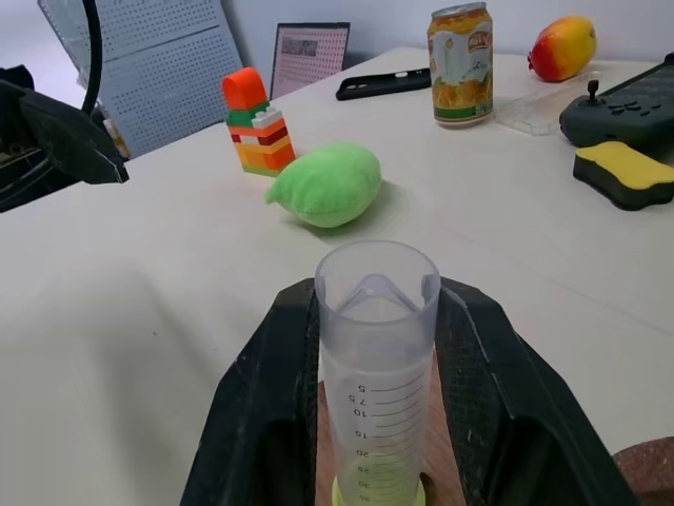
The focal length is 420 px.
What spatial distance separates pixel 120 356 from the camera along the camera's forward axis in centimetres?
29.7

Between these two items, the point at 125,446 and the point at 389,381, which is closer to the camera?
the point at 389,381

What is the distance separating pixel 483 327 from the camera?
0.234ft

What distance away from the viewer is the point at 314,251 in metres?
0.350

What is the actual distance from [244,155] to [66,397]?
1.051 ft

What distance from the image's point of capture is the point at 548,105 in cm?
48.0

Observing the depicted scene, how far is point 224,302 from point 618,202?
0.303m

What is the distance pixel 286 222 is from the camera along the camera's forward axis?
1.302ft

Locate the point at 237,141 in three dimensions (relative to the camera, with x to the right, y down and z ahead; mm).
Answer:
(-115, -131, 495)

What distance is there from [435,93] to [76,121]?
1.350 ft

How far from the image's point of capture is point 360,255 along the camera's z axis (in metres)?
0.110

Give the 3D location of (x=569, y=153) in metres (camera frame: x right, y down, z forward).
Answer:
(0.219, -0.091, 0.384)

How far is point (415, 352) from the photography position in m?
0.089

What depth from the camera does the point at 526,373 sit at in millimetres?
63

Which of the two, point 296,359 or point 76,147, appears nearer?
point 296,359

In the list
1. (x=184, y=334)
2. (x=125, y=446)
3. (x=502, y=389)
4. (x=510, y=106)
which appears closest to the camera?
(x=502, y=389)

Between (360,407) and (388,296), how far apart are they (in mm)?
28

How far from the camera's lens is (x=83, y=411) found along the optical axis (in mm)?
262

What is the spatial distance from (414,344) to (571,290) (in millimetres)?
207

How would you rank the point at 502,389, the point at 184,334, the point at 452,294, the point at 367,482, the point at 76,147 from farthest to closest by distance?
the point at 184,334, the point at 76,147, the point at 367,482, the point at 452,294, the point at 502,389

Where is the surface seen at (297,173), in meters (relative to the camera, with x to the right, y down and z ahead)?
(-0.030, -0.065, 0.348)

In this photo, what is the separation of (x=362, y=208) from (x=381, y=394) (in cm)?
25.5

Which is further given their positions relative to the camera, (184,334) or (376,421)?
(184,334)
